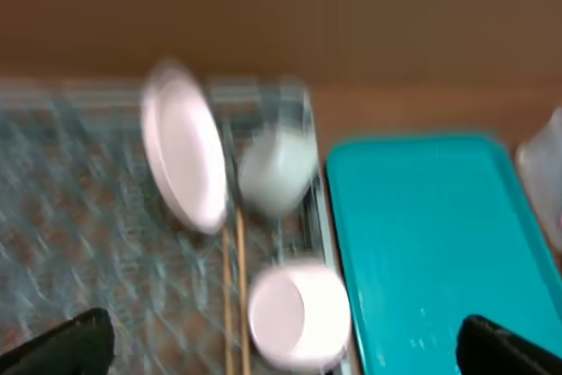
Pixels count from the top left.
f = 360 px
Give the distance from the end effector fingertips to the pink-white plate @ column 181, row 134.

39.6 centimeters

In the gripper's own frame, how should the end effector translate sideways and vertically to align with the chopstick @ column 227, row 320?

7.2 centimeters to the left / 25.2 centimeters down

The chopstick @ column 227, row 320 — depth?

43.9 centimeters

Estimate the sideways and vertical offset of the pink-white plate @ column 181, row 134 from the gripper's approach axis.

13.2 centimeters to the left / 5.2 centimeters down

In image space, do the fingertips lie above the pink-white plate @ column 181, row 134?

no

